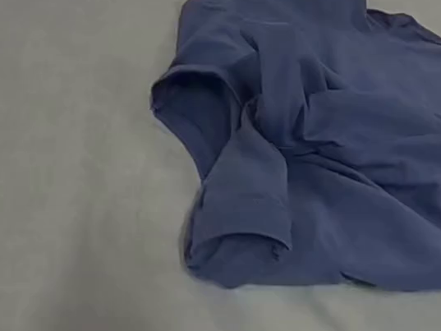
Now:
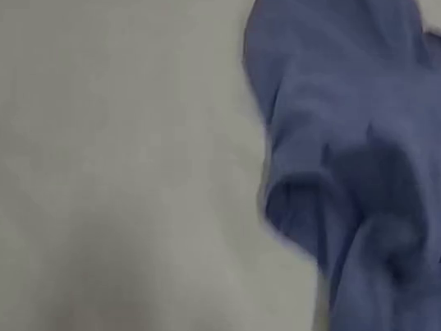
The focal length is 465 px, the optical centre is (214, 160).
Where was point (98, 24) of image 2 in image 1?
[16, 35]
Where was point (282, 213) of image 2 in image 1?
moved
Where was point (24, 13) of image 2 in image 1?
out of view
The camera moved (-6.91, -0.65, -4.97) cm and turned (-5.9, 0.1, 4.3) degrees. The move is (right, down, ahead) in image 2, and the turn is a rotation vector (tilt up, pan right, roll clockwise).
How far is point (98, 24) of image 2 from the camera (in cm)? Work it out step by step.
In image 1: (16, 35)
Lens distortion: too large to triangulate
Depth ≈ 38.8 cm
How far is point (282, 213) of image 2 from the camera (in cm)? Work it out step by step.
In image 1: it moved, so can't triangulate
Depth ≈ 27.5 cm
